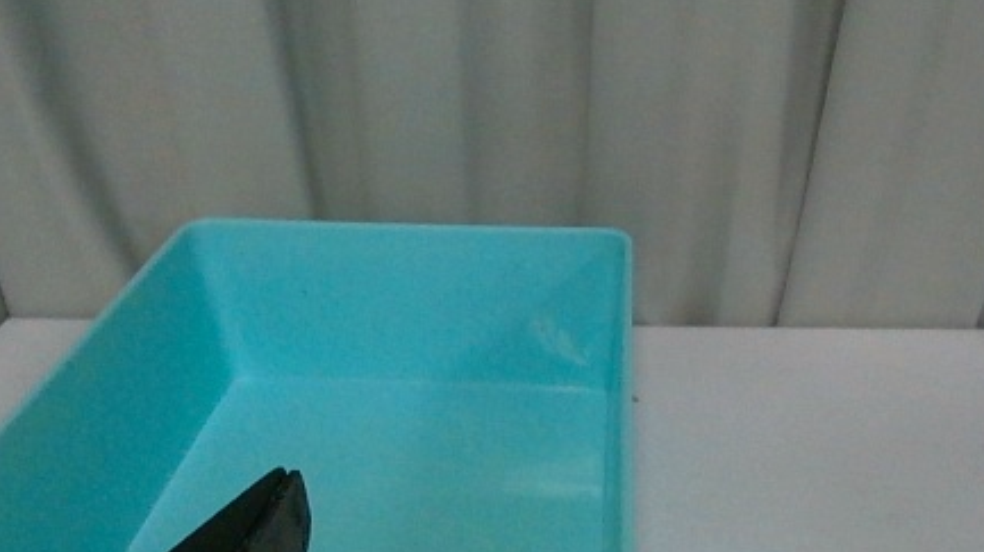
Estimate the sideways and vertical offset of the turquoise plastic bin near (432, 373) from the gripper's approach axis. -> Shift 9.1cm to the left and 23.7cm down.
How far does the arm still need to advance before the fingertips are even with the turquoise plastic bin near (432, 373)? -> I'd say 35.2cm.
